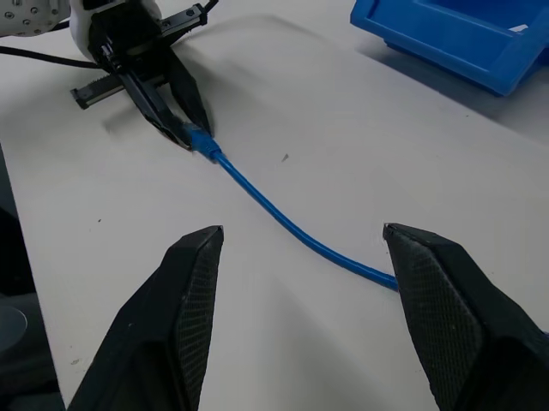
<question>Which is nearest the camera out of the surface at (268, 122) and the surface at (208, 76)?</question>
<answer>The surface at (268, 122).</answer>
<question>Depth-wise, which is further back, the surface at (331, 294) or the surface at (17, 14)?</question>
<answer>The surface at (17, 14).</answer>
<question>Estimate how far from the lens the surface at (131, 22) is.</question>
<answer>23.4 centimeters.</answer>
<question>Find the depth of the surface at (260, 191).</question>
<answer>20.7 centimeters.</answer>
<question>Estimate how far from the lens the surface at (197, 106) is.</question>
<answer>24.2 centimeters.</answer>
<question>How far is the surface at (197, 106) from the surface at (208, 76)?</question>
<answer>5.1 centimeters.</answer>
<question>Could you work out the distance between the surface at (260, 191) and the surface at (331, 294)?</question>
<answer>7.8 centimeters.</answer>
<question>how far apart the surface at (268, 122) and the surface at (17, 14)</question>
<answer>20.0 centimeters.</answer>
